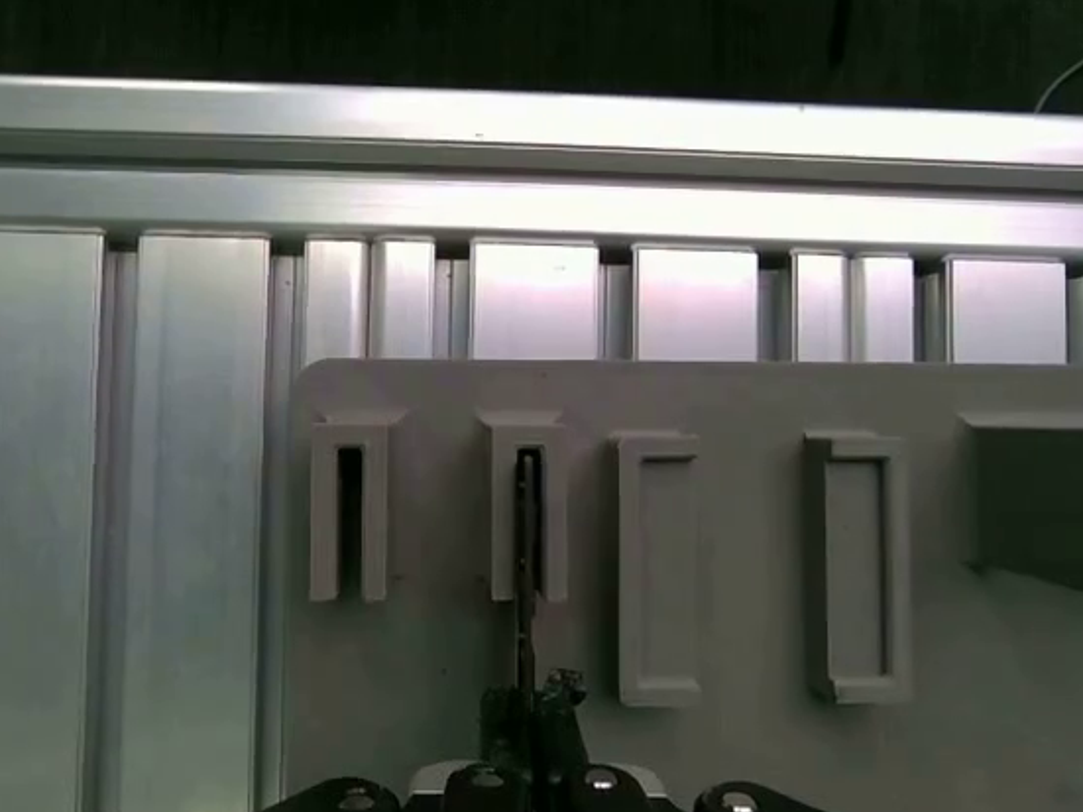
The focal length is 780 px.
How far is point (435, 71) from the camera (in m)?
0.986
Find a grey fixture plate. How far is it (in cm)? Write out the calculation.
Pixel: (797, 630)
Opposite edges: (690, 798), (695, 364)
Size in pixels = sqrt((695 - 690)^2 + (798 - 364)^2) = 434 px
True size: about 10.0 cm
Depth = focal length * true size / size in pixels = 780 * 10.0 / 434 = 18.0 cm
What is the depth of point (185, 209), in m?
0.183
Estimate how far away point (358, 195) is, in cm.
18.6
